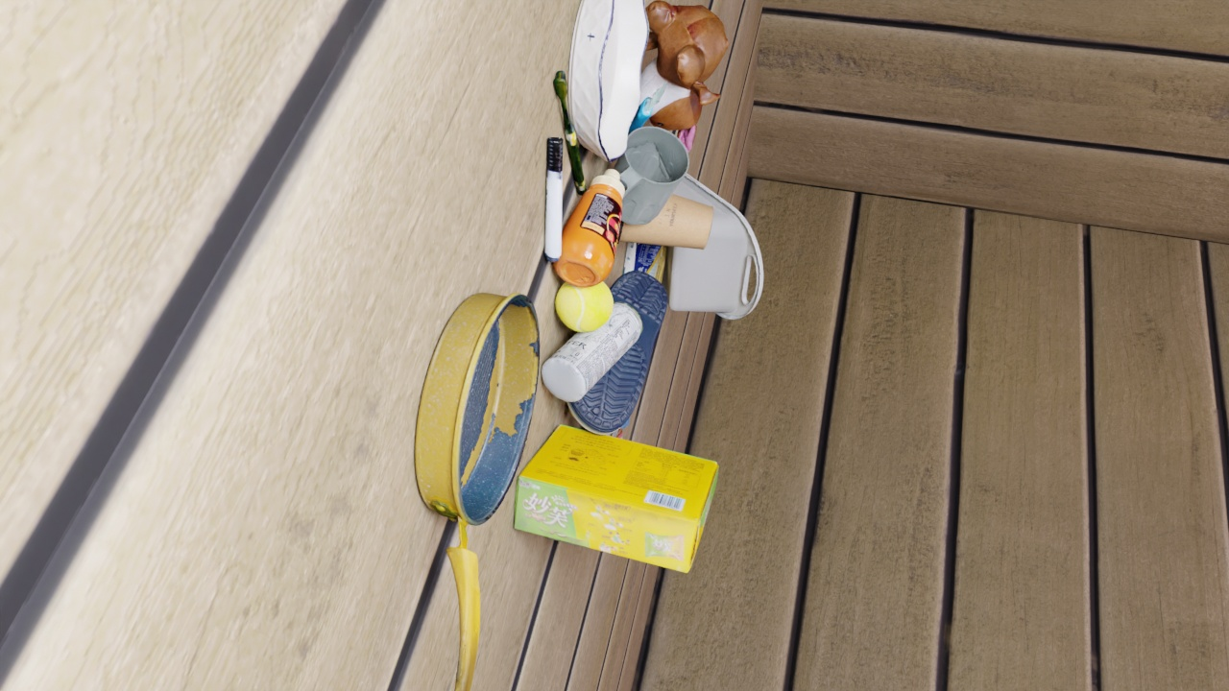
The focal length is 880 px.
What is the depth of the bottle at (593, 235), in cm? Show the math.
Edges: (610, 168), (576, 286)
True size: about 13.6 cm
Apparent size = sqrt((610 - 576)^2 + (286 - 168)^2) = 123 px
Depth = focal length * true size / apparent size = 880 * 13.6 / 123 = 97.3 cm
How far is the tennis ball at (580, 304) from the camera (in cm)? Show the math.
Edges: (554, 305), (613, 305)
True size: about 6.8 cm
Apparent size = 613 - 554 = 59 px
Depth = focal length * true size / apparent size = 880 * 6.8 / 59 = 101.4 cm
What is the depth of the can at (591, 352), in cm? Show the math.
Edges: (634, 309), (550, 393)
True size: about 13.9 cm
Apparent size = sqrt((634 - 550)^2 + (393 - 309)^2) = 119 px
Depth = focal length * true size / apparent size = 880 * 13.9 / 119 = 102.8 cm
